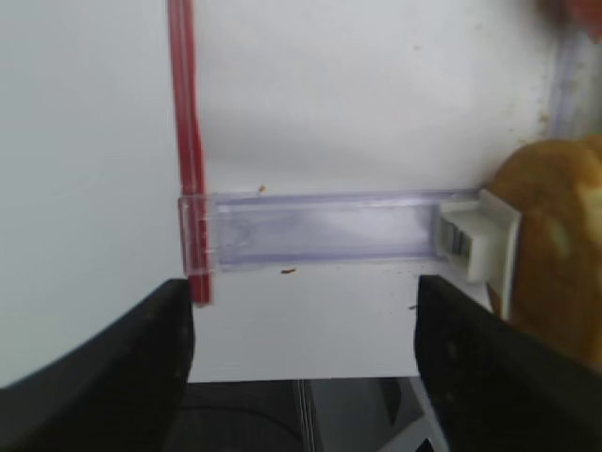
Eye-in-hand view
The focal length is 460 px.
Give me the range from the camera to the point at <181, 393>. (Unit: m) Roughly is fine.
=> 0.11
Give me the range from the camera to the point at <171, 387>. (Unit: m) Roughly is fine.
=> 0.10
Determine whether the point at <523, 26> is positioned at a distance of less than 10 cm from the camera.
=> no
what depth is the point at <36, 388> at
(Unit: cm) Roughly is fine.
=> 7
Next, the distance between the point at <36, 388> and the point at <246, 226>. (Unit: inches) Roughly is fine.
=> 6
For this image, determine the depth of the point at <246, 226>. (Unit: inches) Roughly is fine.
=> 9
